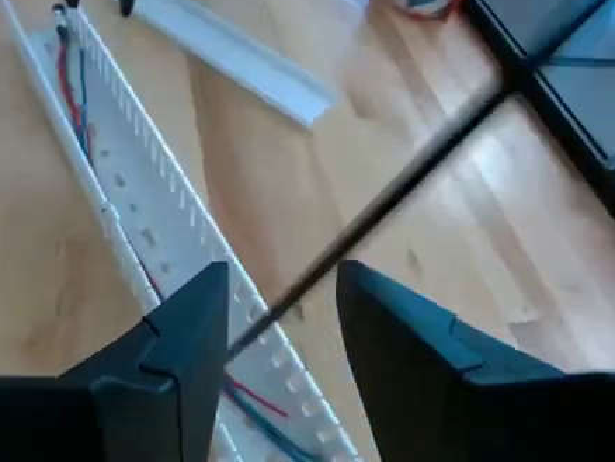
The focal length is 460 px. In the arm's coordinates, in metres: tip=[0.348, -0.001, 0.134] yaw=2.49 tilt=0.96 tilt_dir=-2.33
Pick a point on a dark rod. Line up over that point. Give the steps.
Dark rod: at (398, 180)
Spot straight below the gripper: (230, 409)
Offset right in the picture: about 0.126 m
Offset up in the picture: about 0.171 m
Picture right, in the arm's axes = (cos(yaw), sin(yaw)) = (cos(2.49), sin(2.49)) = (-0.795, 0.606)
Picture up, in the arm's axes = (-sin(yaw), cos(yaw)) = (-0.606, -0.795)
Move = offset right * picture right + offset up * picture up = 0.126 * (-0.795, 0.606) + 0.171 * (-0.606, -0.795) = (-0.204, -0.060) m
Goal = tip + move = (0.348, -0.001) + (-0.204, -0.060) = (0.144, -0.061) m
Length of the move = sqrt((-0.204)^2 + (-0.060)^2) = 0.213 m
Already lined up (within 0.02 m)? 0.213 >= 0.02, so no
